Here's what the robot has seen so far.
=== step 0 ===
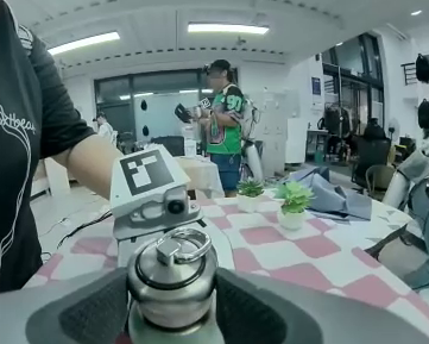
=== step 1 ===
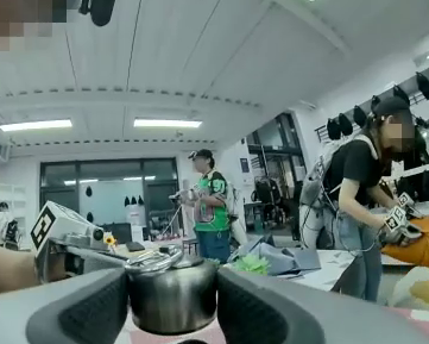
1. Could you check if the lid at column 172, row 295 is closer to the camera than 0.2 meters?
yes
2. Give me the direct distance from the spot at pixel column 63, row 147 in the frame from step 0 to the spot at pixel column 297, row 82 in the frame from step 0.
5.09 meters
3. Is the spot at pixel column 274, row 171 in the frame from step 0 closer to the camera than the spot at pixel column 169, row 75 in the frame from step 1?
no
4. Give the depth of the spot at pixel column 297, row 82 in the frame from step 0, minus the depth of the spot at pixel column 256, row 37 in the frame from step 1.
2.28 meters
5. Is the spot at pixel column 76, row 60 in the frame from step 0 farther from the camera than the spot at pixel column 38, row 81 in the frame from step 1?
yes
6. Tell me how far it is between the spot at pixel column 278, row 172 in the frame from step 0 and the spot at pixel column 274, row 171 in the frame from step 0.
0.14 meters
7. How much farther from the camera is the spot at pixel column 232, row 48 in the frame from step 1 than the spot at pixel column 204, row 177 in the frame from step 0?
0.66 meters
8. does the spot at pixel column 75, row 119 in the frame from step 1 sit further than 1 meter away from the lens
yes
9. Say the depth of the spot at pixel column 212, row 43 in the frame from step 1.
1.92 meters
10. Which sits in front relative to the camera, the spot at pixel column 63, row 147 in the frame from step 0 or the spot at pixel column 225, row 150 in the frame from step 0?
the spot at pixel column 63, row 147 in the frame from step 0
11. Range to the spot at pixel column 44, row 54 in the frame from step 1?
1.22 meters
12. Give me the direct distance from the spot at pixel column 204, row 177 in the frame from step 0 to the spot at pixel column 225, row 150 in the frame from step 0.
0.33 meters
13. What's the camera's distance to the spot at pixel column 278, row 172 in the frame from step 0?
4.18 meters
